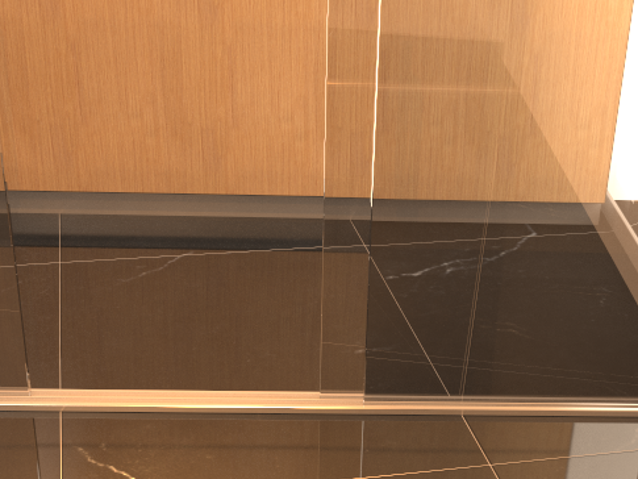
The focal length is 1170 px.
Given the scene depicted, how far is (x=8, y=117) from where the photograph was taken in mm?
3948

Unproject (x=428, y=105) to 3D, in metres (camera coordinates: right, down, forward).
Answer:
(0.25, -0.30, 2.65)

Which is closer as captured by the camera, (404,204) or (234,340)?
(404,204)

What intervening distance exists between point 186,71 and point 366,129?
1340 mm

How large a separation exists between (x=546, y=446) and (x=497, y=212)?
59 centimetres

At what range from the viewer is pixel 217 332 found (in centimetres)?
335

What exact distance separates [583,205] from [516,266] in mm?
214

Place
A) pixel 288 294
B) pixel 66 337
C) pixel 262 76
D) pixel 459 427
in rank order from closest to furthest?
pixel 459 427 → pixel 66 337 → pixel 288 294 → pixel 262 76

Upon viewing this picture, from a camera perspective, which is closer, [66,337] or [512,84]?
[512,84]

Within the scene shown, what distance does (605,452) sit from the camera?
281 cm

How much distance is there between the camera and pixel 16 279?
2845 mm

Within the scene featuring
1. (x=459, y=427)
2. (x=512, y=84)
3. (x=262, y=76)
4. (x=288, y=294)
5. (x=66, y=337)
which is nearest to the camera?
(x=512, y=84)

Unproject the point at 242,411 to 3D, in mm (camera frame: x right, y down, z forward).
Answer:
(-194, 436, 2944)

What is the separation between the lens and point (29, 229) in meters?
4.01

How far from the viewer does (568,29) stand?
2.58 metres

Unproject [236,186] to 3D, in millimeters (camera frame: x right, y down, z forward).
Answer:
(-283, -180, 4045)

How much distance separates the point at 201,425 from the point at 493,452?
73cm

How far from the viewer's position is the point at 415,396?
9.67ft

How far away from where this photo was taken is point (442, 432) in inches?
113

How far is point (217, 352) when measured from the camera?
10.6ft

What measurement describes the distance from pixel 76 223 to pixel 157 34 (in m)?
0.71

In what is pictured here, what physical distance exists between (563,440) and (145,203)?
187 cm

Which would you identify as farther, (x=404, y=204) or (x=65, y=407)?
(x=65, y=407)
